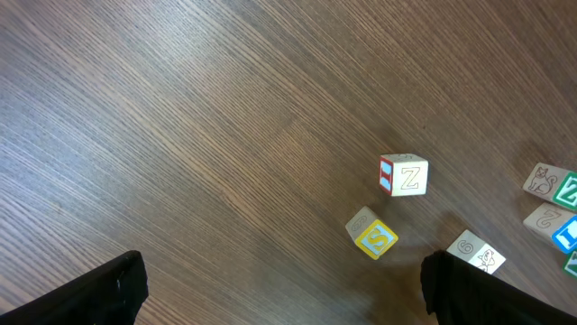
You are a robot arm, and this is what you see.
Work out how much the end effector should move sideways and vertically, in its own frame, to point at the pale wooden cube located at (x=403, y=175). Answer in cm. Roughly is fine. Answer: right: 9 and down: 4
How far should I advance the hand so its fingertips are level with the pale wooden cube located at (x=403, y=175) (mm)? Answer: 144
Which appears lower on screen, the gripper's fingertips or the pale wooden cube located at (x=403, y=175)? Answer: the gripper's fingertips
